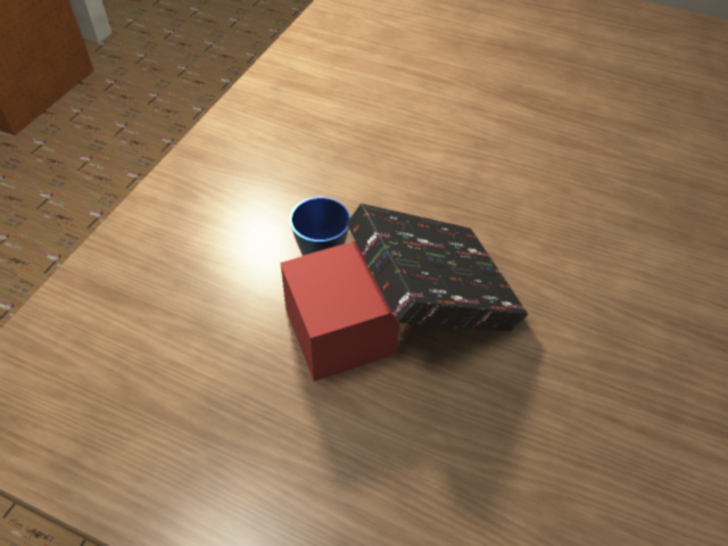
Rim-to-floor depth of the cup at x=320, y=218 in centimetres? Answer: 6 centimeters
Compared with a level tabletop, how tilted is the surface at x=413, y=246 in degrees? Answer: 33 degrees
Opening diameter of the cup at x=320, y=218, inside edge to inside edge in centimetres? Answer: 6 centimeters
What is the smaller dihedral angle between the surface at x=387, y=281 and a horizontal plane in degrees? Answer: 57 degrees
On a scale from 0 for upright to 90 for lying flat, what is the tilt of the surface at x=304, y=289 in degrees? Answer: 90 degrees
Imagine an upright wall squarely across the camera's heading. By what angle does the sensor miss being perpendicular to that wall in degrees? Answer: 38 degrees
